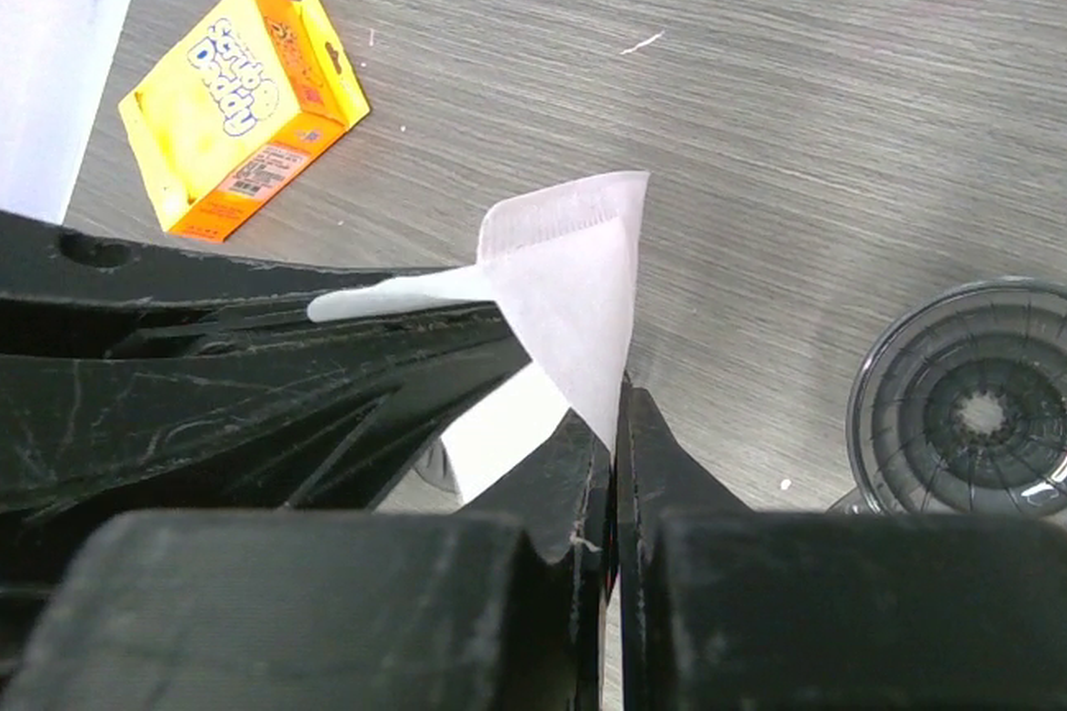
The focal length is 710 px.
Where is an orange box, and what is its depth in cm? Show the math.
Location: (245, 102)
Opposite edges: (146, 186), (330, 24)
Apparent span = √((330 - 146)² + (186 - 24)²) = 245 px
Actual span ≈ 15.8 cm
Distance = focal length × actual span / apparent span = 710 × 15.8 / 245 = 45.8 cm
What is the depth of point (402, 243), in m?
0.433
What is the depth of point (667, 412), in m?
0.367
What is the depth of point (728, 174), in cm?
36.1
